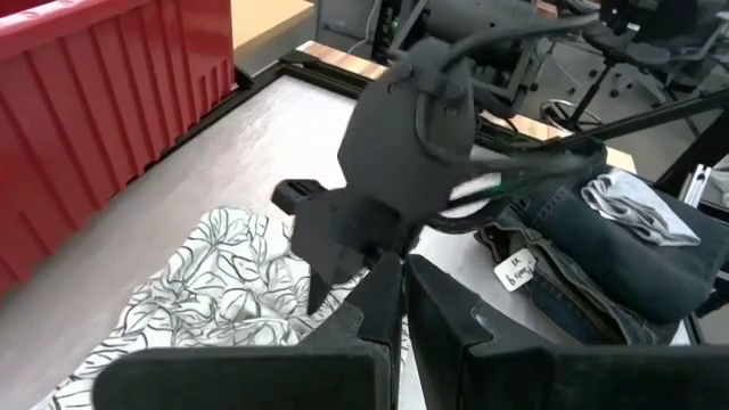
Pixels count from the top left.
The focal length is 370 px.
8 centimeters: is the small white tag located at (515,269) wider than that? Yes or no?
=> No
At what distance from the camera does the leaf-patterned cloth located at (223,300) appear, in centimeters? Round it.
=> I'd estimate 38 centimeters.
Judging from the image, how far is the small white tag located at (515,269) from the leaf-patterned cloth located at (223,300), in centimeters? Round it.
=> 34 centimeters
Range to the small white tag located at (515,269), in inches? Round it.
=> The small white tag located at (515,269) sits about 18 inches away.
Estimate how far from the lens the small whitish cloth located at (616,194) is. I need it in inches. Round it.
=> It's about 20 inches away.
